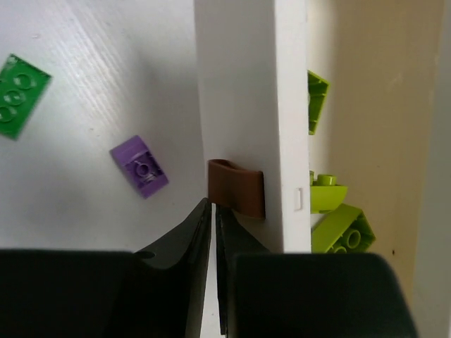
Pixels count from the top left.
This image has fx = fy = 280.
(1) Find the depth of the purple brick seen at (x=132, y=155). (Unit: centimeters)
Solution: 27.1 cm.
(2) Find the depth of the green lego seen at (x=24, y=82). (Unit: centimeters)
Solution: 23.3 cm.
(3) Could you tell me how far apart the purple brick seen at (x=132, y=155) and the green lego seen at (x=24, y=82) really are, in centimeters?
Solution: 10.7 cm.
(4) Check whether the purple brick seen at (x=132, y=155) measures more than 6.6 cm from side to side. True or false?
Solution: False.
